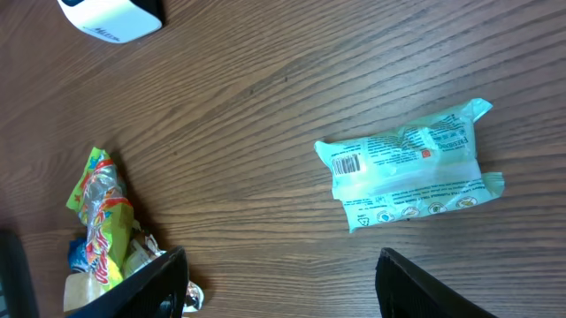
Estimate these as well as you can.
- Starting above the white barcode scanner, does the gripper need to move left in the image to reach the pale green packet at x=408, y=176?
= no
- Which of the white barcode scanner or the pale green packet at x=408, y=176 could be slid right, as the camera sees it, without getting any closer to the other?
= the pale green packet
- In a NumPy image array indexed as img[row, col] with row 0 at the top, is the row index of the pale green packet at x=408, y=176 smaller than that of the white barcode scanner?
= no
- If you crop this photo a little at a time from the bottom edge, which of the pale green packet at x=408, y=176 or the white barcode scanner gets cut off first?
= the pale green packet
